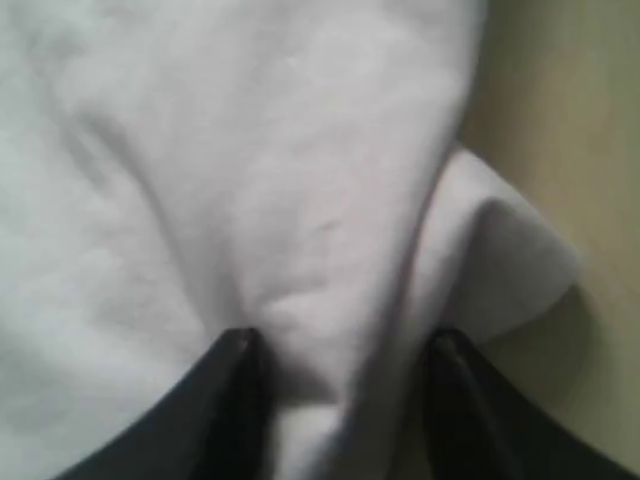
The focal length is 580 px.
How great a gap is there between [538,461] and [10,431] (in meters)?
0.110

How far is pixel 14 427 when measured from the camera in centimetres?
12.9

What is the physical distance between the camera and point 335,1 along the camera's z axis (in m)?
0.125

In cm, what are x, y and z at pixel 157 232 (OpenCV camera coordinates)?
(-3.7, -0.2, 13.5)

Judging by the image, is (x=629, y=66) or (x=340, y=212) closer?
(x=340, y=212)

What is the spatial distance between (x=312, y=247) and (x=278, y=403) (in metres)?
0.030

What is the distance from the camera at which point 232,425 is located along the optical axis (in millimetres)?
95

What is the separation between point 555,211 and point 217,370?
0.086m

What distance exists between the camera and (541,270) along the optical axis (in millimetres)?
115

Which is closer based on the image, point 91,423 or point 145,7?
point 91,423

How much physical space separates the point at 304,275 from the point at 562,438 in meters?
0.049

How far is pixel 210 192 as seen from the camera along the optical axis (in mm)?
120

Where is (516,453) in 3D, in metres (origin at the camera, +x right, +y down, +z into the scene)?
(0.025, 0.027, 0.074)

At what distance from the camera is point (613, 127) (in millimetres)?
140

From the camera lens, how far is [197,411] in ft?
0.282

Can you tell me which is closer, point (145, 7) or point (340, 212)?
point (340, 212)

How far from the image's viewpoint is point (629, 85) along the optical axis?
14.3 cm

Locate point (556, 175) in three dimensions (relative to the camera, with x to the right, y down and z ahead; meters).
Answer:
(0.057, -0.016, 0.138)

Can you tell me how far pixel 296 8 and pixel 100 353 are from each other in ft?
0.283

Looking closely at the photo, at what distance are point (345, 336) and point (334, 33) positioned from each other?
6.5cm

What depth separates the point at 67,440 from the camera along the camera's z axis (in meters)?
0.125
